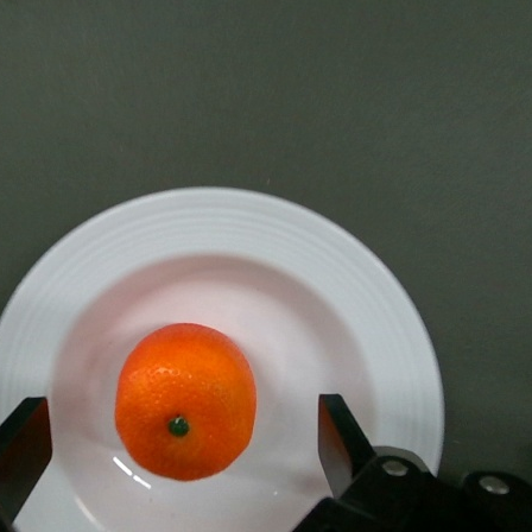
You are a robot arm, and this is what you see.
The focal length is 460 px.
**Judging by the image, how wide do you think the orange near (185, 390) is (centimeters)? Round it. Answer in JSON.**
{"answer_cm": 6}

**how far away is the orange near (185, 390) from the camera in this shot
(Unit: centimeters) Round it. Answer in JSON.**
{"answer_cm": 19}

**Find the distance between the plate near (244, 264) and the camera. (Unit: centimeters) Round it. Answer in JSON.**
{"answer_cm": 23}

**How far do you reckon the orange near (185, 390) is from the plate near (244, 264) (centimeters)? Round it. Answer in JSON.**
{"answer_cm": 7}

